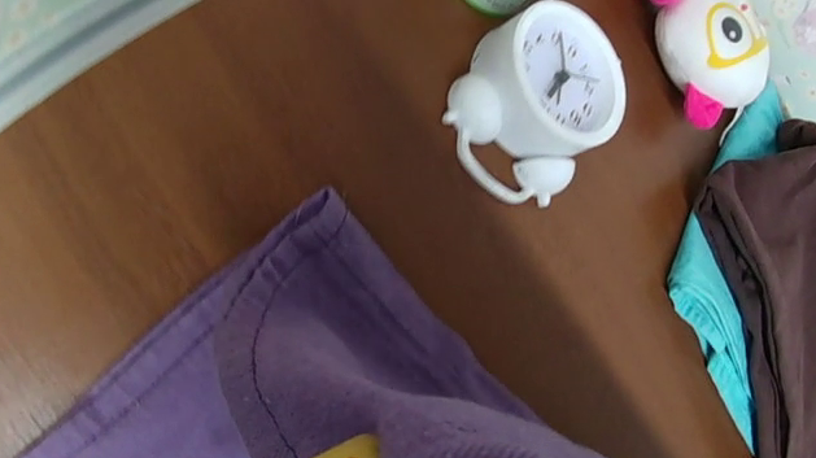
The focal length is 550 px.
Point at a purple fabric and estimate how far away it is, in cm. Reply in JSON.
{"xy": [134, 454], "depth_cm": 18.4}
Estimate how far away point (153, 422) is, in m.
0.190
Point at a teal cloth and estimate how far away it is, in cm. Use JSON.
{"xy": [699, 293], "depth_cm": 32.3}
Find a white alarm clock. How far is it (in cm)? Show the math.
Pixel: (541, 94)
Endpoints: (476, 49), (588, 148)
Apparent size = √((588 - 476)² + (148 - 49)²) = 149 px
Physical size ≈ 8.1 cm
Depth = focal length × physical size / apparent size = 550 × 8.1 / 149 = 29.9 cm
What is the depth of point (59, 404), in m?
0.177
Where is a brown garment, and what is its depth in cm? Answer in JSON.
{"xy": [768, 210], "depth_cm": 34.6}
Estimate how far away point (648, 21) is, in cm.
39.7
